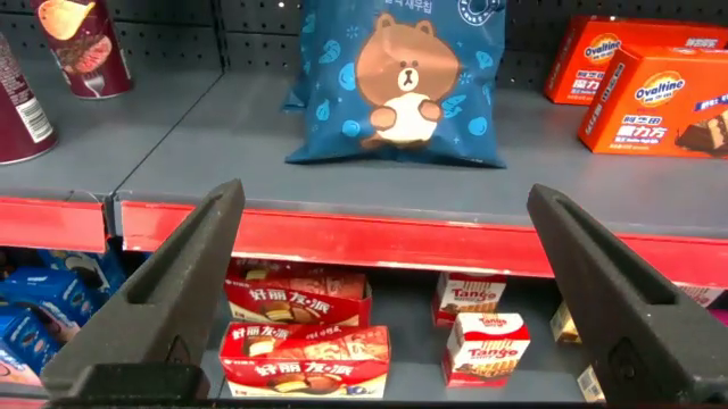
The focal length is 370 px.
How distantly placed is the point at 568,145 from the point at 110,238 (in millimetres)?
450

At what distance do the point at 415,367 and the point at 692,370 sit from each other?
60.3 cm

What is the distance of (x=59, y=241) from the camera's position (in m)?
0.30

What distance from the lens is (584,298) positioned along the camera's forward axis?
9.3 cm

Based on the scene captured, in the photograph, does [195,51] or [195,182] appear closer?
[195,182]

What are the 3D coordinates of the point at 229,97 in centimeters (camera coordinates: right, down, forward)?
(-16.7, -13.3, 46.2)

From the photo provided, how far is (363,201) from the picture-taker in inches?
12.04

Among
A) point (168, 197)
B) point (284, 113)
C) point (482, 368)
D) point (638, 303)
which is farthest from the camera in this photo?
point (482, 368)

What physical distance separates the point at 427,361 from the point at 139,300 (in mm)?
617

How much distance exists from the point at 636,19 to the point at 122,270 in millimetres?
866

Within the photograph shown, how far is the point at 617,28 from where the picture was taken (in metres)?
0.43

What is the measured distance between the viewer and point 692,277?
1.013ft

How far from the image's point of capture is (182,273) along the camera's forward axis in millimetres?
83

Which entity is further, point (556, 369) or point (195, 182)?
point (556, 369)

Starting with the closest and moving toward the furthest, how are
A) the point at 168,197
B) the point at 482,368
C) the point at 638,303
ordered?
the point at 638,303 < the point at 168,197 < the point at 482,368

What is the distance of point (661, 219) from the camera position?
30.4cm

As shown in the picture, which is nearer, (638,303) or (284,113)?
(638,303)

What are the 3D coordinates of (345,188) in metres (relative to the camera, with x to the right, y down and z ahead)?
(-0.015, -0.014, 0.321)

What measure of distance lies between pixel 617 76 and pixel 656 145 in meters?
0.09

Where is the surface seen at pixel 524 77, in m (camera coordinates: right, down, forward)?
(0.226, -0.176, 0.516)

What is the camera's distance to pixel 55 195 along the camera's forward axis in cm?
30.2

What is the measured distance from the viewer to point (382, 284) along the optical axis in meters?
0.72

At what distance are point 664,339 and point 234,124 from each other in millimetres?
408
